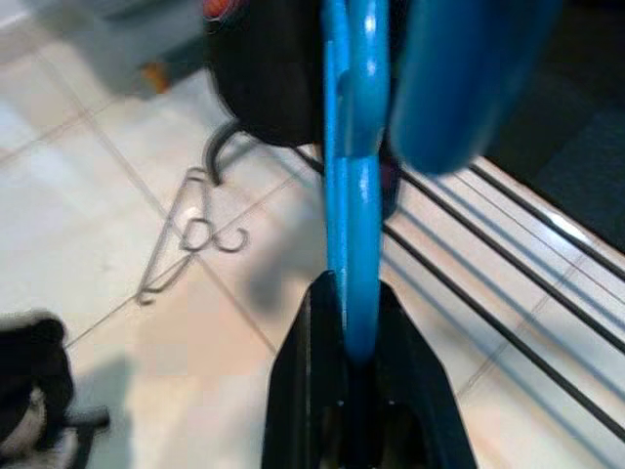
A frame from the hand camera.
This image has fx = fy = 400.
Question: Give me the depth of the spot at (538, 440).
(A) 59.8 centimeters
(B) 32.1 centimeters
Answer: A

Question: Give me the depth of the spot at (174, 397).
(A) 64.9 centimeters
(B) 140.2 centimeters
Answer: A

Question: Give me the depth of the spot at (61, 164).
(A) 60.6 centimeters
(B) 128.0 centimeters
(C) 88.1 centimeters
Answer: C

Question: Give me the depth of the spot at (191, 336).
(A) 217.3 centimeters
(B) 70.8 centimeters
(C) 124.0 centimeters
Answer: B

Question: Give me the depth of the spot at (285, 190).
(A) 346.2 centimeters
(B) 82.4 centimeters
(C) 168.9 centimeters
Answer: B

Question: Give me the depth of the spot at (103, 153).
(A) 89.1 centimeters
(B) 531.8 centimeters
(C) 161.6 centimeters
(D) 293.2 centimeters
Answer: A

